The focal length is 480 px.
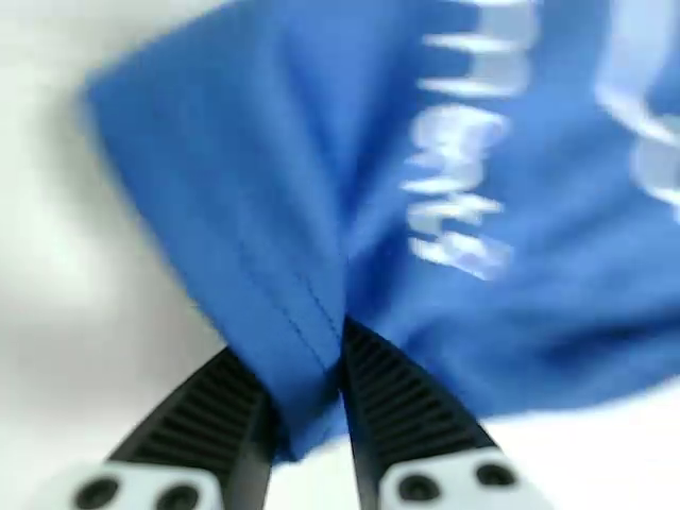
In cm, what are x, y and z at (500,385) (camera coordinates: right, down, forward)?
(5.1, 4.1, 15.4)

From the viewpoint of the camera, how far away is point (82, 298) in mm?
147

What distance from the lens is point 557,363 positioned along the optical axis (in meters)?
0.155

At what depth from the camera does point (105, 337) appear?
15.5 cm

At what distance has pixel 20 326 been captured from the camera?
0.494 ft

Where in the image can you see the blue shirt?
(458, 191)

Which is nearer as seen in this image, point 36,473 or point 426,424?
point 426,424

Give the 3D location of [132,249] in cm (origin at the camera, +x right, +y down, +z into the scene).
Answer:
(-6.0, -0.2, 13.9)

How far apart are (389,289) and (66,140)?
9.3 centimetres

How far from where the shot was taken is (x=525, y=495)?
0.234ft

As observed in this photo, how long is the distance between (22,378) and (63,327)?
0.029 m

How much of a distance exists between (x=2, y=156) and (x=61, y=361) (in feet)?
0.230

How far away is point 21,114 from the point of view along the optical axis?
0.119 meters

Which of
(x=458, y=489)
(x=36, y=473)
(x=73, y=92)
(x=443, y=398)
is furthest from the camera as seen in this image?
(x=36, y=473)

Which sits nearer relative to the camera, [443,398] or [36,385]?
[443,398]

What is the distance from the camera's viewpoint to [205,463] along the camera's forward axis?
8.0 centimetres

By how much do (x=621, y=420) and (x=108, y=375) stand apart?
195 millimetres

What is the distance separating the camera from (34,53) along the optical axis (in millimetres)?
113
